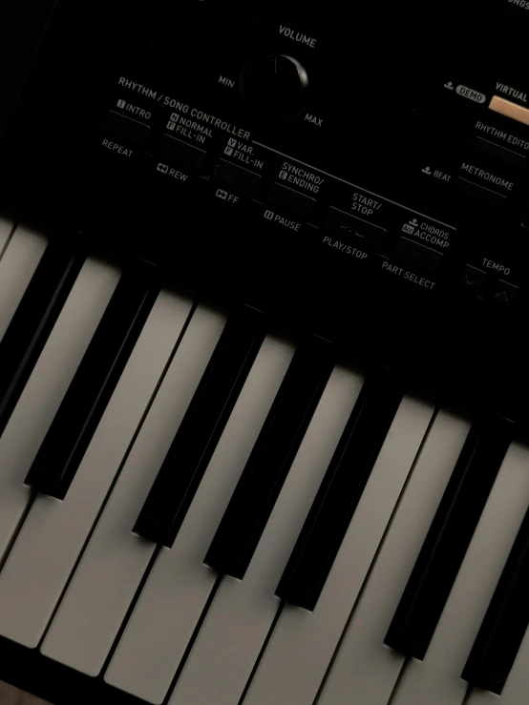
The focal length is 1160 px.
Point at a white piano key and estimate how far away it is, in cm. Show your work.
Pixel: (121, 512)
Edge pixels: (70, 664), (207, 309)
Apparent size = √((207 - 70)² + (664 - 309)²) = 381 px
True size ≈ 13.0 cm
Distance = focal length × true size / apparent size = 1160 × 13.0 / 381 = 39.6 cm
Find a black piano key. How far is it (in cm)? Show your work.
Pixel: (448, 537)
Edge pixels: (402, 652), (497, 419)
Apparent size = √((497 - 402)² + (652 - 419)²) = 252 px
True size ≈ 8.7 cm
Distance = focal length × true size / apparent size = 1160 × 8.7 / 252 = 40.0 cm
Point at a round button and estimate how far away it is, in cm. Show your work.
Pixel: (275, 86)
Edge pixels: (241, 74), (306, 97)
Apparent size = √((306 - 241)² + (97 - 74)²) = 69 px
True size ≈ 2.4 cm
Distance = focal length × true size / apparent size = 1160 × 2.4 / 69 = 40.3 cm
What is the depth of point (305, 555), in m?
0.394
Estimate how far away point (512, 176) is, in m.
0.401
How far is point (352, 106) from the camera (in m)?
0.400
